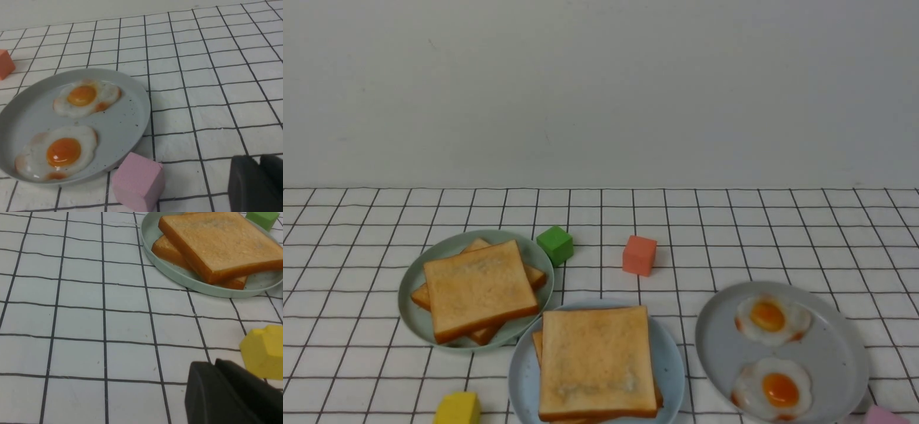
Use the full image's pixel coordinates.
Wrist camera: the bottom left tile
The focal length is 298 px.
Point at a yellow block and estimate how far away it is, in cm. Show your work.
Position in the image: (272, 351)
Opposite edges: (264, 327), (282, 380)
Span in pixels = sqrt((282 - 264)**2 + (380 - 327)**2) = 56 px
True span ~ 4.8 cm
Distance from the camera = focal length * true span / span in pixels = 298 * 4.8 / 56 = 25.5 cm
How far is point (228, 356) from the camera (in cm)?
27.4
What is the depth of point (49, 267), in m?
0.33
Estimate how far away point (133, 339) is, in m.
0.27
